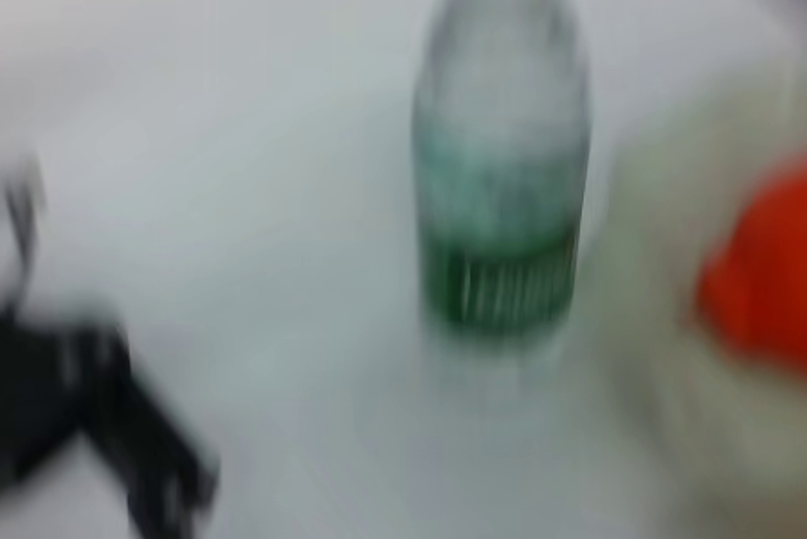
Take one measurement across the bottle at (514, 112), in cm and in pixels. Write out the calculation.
True size ≈ 5.7 cm
Endpoints: (413, 112), (589, 112)
Apparent size = 589 - 413 = 176 px
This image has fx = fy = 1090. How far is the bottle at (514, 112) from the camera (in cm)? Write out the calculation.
Distance from the camera = focal length * true size / apparent size = 1090 * 5.7 / 176 = 35.3 cm
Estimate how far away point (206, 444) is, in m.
0.41
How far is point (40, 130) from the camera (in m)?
0.53
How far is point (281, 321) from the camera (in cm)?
45.0
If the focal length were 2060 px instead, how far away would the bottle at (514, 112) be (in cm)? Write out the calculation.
Distance from the camera = focal length * true size / apparent size = 2060 * 5.7 / 176 = 66.7 cm
